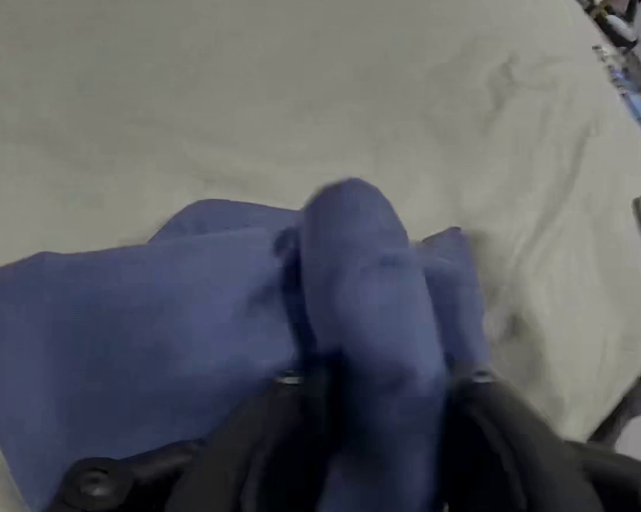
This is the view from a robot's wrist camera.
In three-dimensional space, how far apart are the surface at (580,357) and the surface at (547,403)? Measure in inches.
2.3 in
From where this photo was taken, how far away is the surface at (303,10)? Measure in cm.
23.2 cm
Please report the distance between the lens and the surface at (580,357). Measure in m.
0.213 m
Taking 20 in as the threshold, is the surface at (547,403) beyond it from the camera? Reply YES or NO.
NO
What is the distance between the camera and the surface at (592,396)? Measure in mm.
209 mm
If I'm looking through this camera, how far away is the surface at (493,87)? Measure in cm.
26.7 cm
